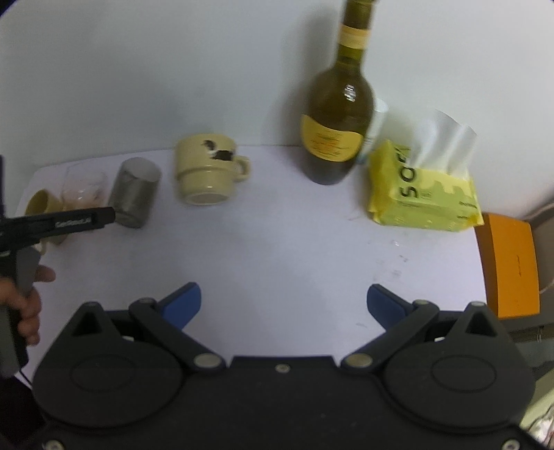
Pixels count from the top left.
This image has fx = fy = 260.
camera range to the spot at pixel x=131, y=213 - 30.0 cm
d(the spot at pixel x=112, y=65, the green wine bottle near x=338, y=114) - 29.0 cm
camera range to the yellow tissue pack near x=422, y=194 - 27.4 cm
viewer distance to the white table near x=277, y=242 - 33.2 cm
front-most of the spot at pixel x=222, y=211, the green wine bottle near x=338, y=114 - the green wine bottle near x=338, y=114
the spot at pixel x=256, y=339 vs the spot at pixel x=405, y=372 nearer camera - the spot at pixel x=405, y=372
